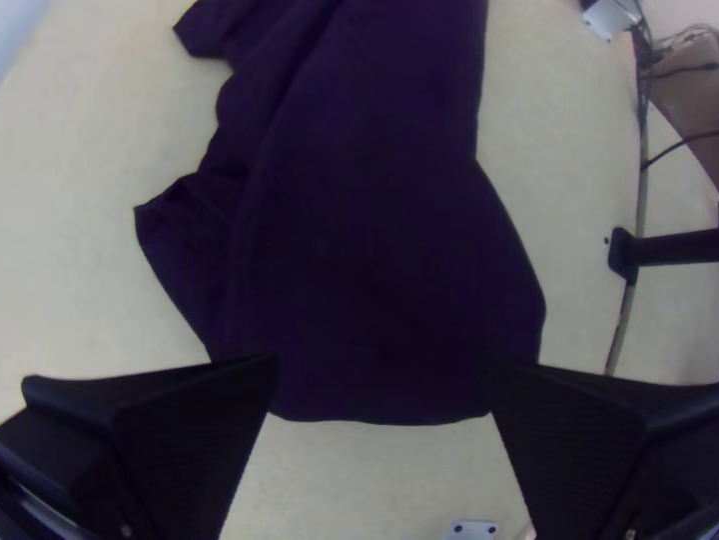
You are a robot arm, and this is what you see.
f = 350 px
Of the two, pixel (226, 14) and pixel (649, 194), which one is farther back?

My answer is pixel (649, 194).

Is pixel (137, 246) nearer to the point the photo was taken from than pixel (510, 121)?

yes

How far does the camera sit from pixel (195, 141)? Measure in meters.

Roughly 0.225 m.

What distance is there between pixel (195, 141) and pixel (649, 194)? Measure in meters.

Around 0.465 m.

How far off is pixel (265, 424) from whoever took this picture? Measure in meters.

0.223 m.

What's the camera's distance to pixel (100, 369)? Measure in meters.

Approximately 0.206 m.

